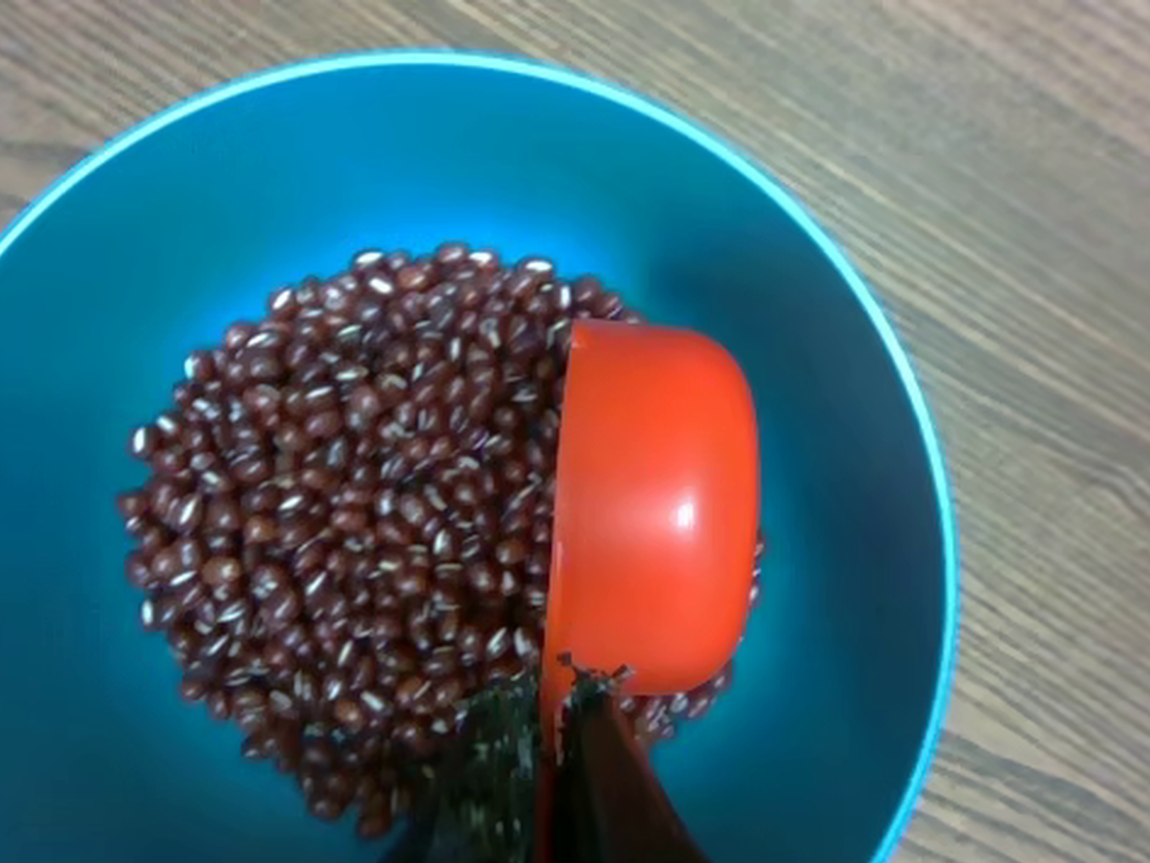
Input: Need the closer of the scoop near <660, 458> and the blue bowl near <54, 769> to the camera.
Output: the scoop
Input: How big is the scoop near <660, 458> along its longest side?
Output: about 5.4 centimeters
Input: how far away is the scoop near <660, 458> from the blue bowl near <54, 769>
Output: about 11.8 centimeters
